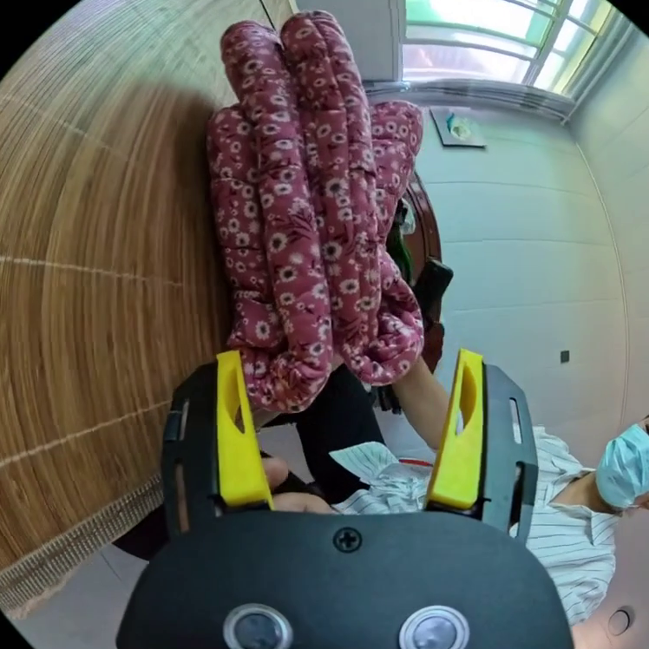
[INFO] point (464, 288) distance from viewpoint (m): 1.8
[INFO] point (513, 224) distance from viewpoint (m): 1.6
[INFO] point (539, 412) distance from viewpoint (m): 1.6
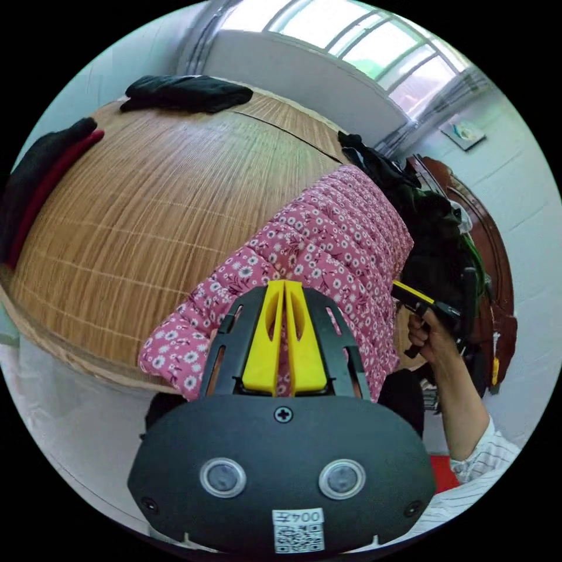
[INFO] point (359, 154) distance from viewpoint (m): 0.6
[INFO] point (232, 176) distance from viewpoint (m): 0.3
